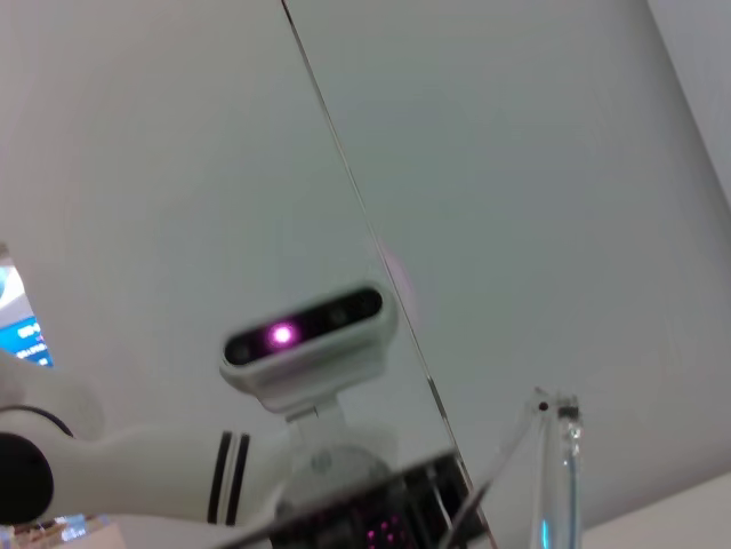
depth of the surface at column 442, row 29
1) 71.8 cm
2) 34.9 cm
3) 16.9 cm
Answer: 1) 71.8 cm
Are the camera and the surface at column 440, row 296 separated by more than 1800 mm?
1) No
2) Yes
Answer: 1) No
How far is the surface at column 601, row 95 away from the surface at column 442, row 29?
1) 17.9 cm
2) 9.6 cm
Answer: 1) 17.9 cm
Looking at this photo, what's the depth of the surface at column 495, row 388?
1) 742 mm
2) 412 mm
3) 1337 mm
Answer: 1) 742 mm
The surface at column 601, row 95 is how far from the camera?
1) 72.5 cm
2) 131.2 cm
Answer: 1) 72.5 cm
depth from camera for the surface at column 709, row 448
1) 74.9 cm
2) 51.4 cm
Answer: 1) 74.9 cm
